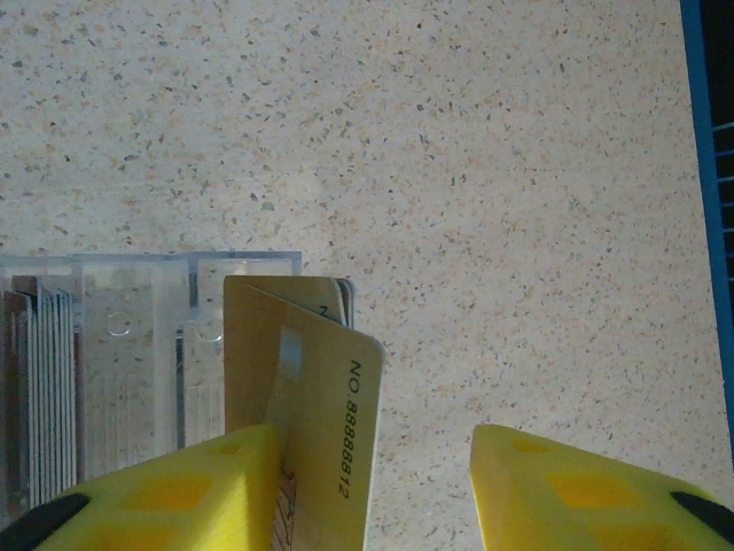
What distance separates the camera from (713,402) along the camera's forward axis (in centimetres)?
31.5

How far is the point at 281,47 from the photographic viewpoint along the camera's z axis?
7.61 inches

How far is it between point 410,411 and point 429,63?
0.172 meters

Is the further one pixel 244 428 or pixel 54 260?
pixel 54 260

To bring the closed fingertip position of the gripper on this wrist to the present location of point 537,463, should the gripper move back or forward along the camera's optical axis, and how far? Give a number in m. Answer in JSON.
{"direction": "back", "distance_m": 0.021}

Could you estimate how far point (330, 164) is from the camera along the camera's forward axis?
203 millimetres

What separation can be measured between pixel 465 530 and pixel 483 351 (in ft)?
0.311

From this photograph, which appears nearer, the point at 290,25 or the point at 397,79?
the point at 290,25

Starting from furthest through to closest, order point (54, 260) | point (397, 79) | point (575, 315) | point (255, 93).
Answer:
point (575, 315) > point (397, 79) > point (255, 93) > point (54, 260)

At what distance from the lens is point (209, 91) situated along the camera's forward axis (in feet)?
0.598

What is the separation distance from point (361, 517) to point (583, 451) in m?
0.039

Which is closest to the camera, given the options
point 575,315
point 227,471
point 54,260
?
point 227,471

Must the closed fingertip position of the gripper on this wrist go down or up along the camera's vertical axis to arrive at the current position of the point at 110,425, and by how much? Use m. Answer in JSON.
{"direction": "down", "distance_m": 0.021}

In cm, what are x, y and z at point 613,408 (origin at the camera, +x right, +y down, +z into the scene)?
(15.1, 7.9, 27.6)

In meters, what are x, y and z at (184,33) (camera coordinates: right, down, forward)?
(-0.074, -0.099, 0.178)

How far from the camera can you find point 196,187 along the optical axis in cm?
18.1

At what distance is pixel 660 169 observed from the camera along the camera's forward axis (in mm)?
289

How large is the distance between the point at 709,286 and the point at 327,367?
33.7 centimetres

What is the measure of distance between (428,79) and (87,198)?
0.528ft

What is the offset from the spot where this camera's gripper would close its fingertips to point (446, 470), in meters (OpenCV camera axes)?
(0.039, 0.063, 0.136)

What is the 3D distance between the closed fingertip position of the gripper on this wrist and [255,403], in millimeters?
30

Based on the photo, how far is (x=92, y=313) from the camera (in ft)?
0.550

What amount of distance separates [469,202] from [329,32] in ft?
0.343

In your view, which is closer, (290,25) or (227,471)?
(227,471)

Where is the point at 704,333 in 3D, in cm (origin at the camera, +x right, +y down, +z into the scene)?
(23.4, 3.7, 31.0)

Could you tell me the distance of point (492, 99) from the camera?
237mm

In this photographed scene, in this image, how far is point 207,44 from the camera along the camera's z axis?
0.182m
